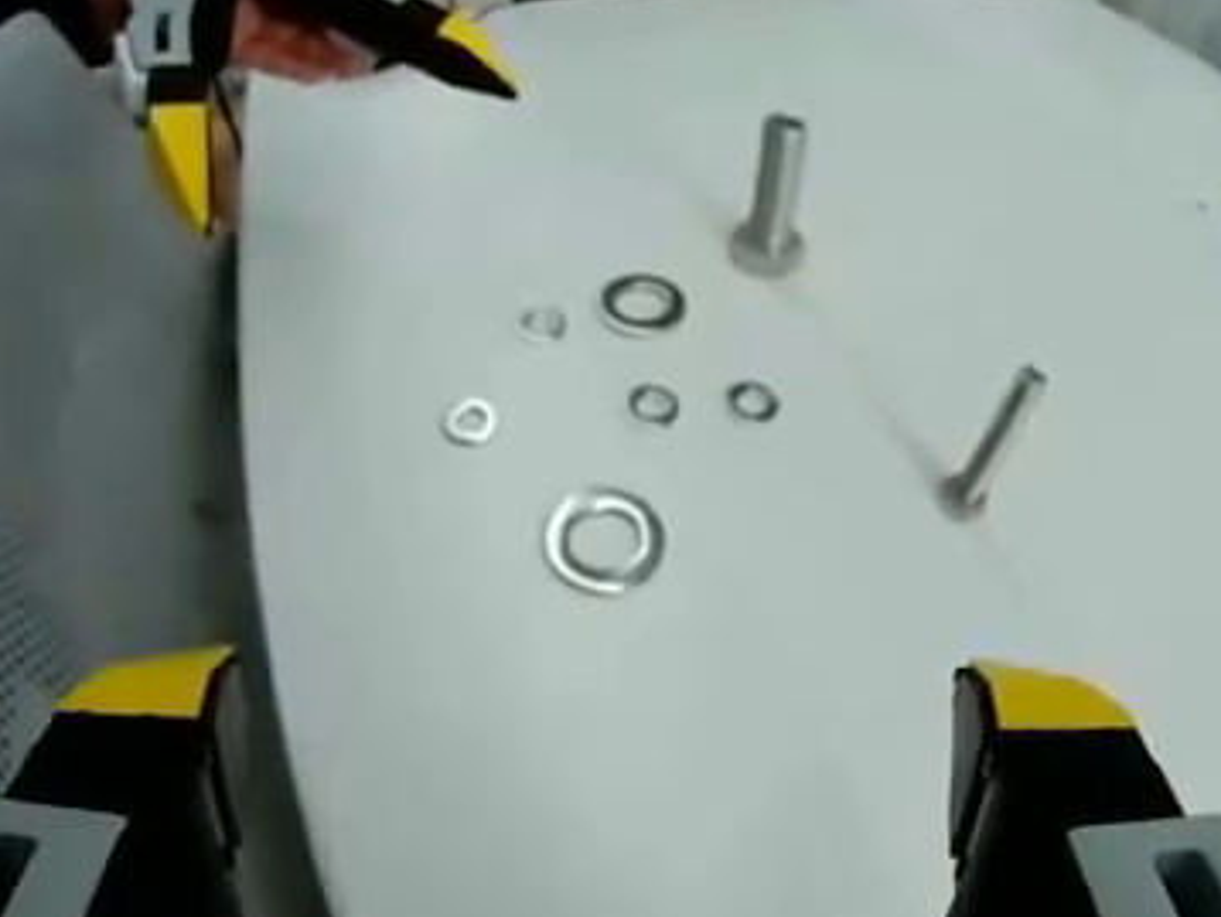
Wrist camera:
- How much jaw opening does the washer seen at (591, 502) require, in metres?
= 0.036
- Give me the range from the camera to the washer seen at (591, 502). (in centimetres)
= 22.4
